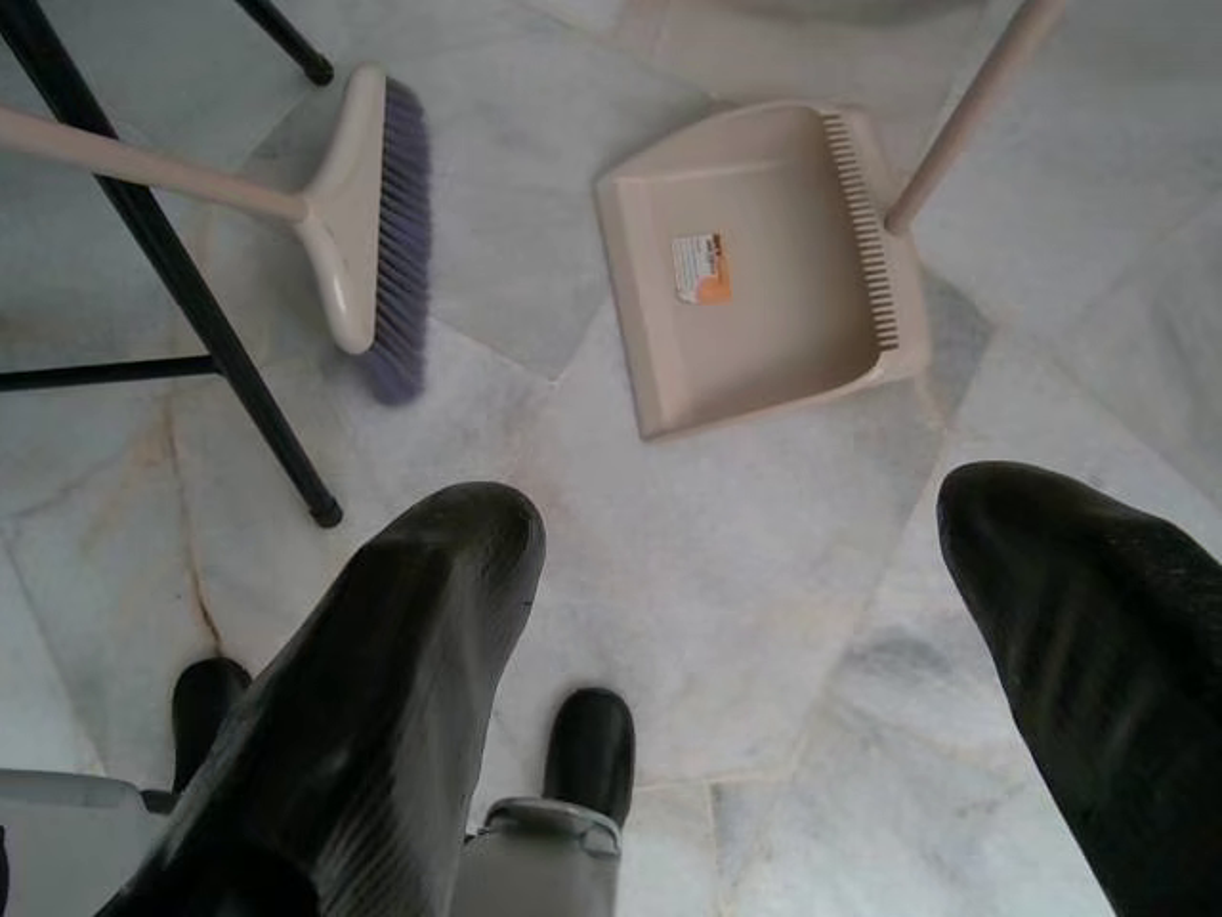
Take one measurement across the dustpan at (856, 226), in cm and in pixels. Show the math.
Physical size ≈ 24.5 cm
Opposite edges: (812, 104), (911, 375)
Apparent size = √((911 − 812)² + (375 − 104)²) = 289 px
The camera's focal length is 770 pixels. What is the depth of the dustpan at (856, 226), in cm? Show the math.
Distance from the camera = focal length × physical size / apparent size = 770 × 24.5 / 289 = 65.3 cm
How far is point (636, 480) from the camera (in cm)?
67.6
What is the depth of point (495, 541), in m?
0.088
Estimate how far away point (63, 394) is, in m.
0.697
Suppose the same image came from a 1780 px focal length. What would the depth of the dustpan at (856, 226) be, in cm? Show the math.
Distance from the camera = focal length × physical size / apparent size = 1780 × 24.5 / 289 = 150.9 cm
